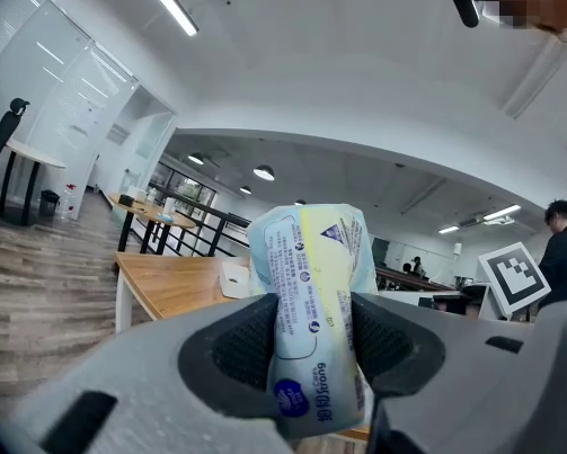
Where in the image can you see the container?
[235, 282]

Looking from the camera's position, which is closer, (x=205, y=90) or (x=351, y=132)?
(x=351, y=132)

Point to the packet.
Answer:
[311,295]

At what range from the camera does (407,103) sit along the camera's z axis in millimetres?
1372

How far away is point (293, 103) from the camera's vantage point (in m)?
1.926

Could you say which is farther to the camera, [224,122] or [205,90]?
[205,90]

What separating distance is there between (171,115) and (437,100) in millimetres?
4255

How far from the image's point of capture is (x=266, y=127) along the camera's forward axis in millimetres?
1982

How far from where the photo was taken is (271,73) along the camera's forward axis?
2.188 metres

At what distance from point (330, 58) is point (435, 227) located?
20.748 feet

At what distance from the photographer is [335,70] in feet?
5.809

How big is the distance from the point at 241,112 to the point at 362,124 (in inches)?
69.39

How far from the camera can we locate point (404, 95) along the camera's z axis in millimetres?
1390

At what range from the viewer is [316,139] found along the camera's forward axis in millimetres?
1741

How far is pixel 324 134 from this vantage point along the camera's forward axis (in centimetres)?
167.6

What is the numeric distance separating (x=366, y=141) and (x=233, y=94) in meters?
2.422

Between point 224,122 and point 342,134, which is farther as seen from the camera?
point 224,122

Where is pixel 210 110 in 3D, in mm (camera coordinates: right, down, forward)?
(-1354, -1995, 2555)

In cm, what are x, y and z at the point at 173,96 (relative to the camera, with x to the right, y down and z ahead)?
(-209.4, -227.7, 236.5)
